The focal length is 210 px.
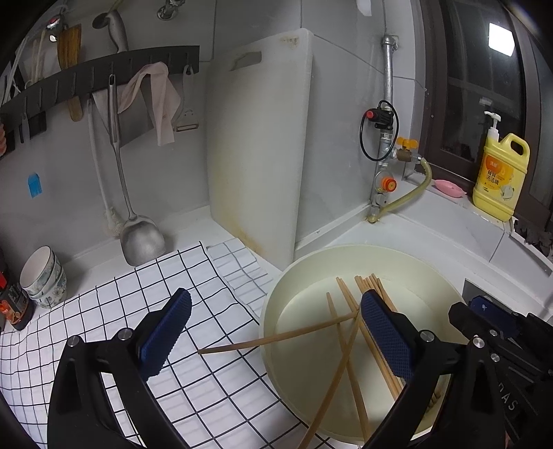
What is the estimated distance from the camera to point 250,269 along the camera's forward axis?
391mm

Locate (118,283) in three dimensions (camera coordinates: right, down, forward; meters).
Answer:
(-0.293, 0.097, 0.305)

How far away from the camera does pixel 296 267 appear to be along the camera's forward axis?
288 millimetres

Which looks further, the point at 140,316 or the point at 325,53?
the point at 140,316

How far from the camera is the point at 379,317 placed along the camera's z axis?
83 millimetres

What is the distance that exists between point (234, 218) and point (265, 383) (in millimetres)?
331

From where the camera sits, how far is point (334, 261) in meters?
0.326

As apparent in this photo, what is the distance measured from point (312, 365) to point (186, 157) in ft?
1.542

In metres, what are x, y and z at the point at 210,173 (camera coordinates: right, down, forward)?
(-0.156, -0.137, 0.473)

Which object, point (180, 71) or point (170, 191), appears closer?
point (180, 71)

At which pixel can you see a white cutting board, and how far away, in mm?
(259, 145), 320 mm

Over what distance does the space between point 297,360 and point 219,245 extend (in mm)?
274

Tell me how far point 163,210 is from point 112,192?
139 mm

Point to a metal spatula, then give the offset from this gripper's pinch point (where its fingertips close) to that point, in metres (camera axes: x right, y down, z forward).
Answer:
(142, 235), offset (-0.261, -0.027, 0.223)

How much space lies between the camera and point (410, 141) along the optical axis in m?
0.382

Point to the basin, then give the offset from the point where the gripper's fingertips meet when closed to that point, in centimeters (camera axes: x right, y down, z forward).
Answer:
(277, 297), offset (0.1, 4.9, 12.8)

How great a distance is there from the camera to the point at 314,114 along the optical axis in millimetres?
284

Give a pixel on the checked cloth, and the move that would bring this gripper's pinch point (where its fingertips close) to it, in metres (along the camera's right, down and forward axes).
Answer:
[194,387], offset (-0.104, 0.162, 0.068)

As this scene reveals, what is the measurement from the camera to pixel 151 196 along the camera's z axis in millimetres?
421

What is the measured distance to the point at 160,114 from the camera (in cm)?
29.2
